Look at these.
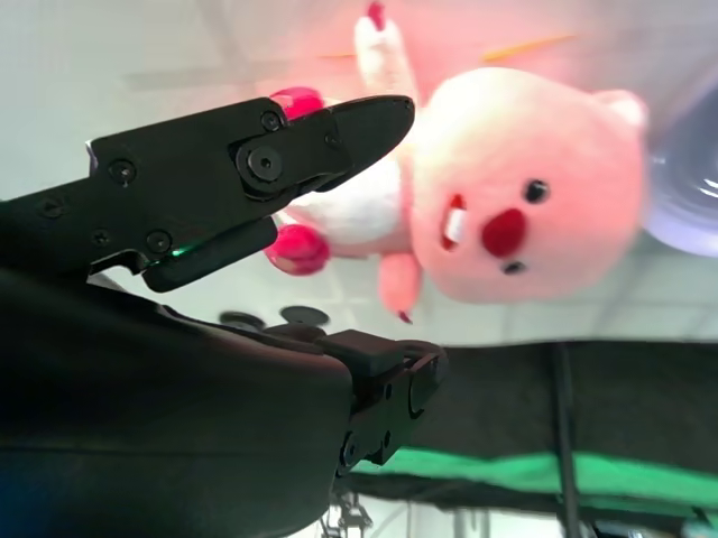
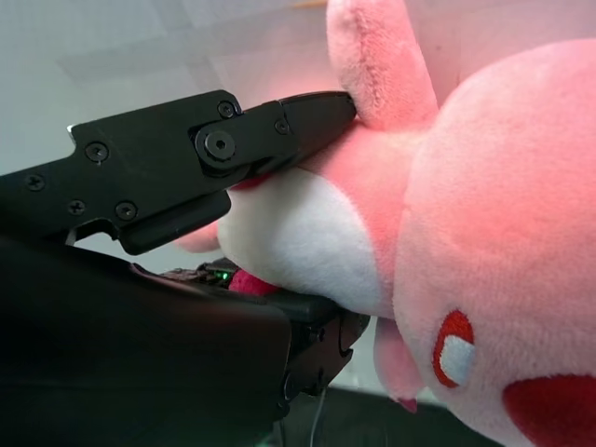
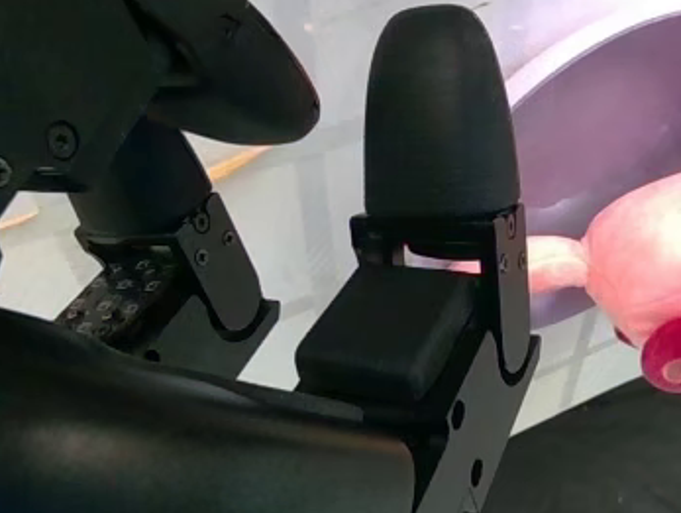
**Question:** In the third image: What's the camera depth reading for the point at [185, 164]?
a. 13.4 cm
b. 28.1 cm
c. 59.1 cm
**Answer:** a. 13.4 cm

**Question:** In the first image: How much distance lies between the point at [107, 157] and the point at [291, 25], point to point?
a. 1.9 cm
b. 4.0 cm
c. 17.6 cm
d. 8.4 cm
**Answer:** c. 17.6 cm

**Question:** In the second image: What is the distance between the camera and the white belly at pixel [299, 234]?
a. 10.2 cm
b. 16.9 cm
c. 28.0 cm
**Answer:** a. 10.2 cm

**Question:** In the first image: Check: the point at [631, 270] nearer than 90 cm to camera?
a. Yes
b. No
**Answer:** a. Yes

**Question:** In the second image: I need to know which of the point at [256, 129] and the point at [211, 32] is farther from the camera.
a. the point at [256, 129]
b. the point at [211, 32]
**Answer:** b. the point at [211, 32]

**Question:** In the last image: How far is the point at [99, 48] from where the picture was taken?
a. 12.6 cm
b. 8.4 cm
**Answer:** b. 8.4 cm

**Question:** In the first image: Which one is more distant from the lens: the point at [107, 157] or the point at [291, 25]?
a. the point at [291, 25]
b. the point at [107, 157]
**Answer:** a. the point at [291, 25]

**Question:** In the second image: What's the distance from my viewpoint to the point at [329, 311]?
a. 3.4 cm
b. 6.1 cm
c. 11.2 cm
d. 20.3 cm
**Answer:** c. 11.2 cm

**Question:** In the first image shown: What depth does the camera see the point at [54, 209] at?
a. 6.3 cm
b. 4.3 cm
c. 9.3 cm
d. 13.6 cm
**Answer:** a. 6.3 cm

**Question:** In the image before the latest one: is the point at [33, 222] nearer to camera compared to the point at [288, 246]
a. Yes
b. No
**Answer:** a. Yes

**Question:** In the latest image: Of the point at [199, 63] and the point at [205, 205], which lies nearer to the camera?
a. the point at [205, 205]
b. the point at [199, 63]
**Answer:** b. the point at [199, 63]

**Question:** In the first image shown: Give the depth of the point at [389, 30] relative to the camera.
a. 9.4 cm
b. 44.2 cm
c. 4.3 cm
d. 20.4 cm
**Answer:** d. 20.4 cm

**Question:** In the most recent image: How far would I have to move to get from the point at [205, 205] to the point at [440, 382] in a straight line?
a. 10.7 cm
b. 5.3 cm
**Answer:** b. 5.3 cm

